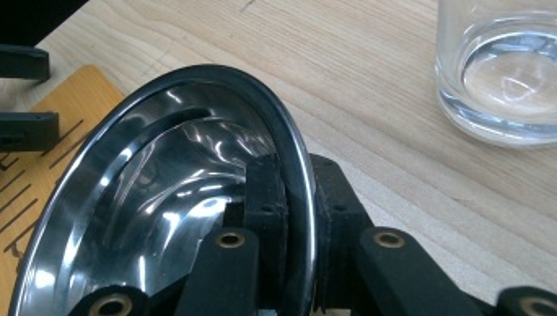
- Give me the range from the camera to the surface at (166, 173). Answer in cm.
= 17.6
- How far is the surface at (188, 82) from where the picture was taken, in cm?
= 15.9
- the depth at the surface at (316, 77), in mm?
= 192
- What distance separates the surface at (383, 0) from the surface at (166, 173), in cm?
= 15.6
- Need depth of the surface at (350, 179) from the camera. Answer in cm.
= 15.7
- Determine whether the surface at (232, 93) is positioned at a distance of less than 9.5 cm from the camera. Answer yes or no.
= no
